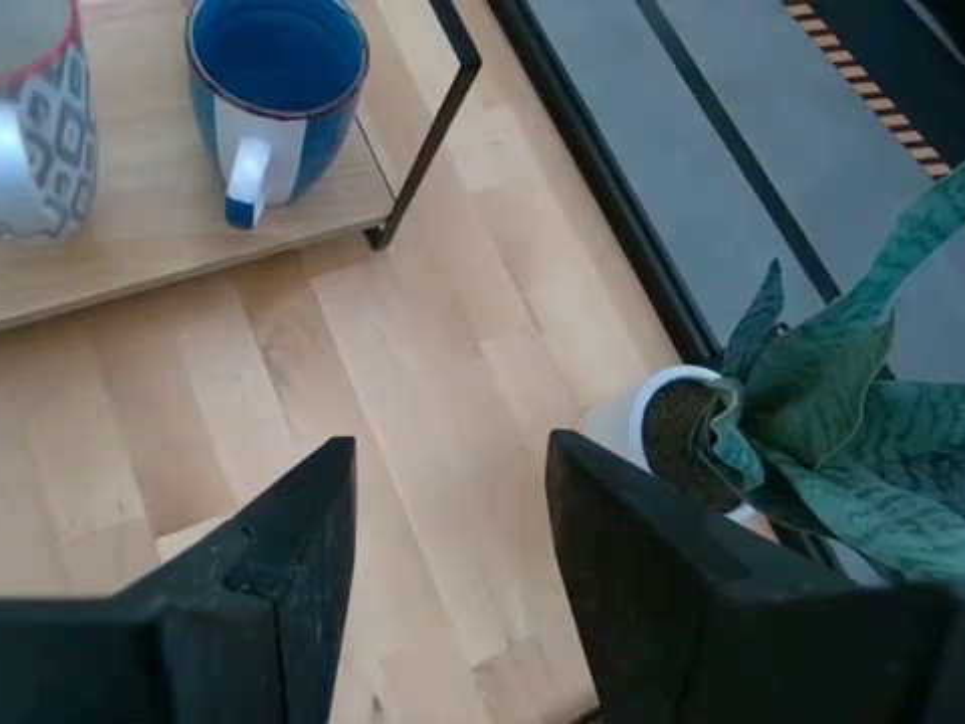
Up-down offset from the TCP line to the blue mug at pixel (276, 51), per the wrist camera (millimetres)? 87 up
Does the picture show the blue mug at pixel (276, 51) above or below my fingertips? above
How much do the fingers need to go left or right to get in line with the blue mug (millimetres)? 70 to the left
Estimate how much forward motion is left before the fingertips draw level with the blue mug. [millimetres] 282
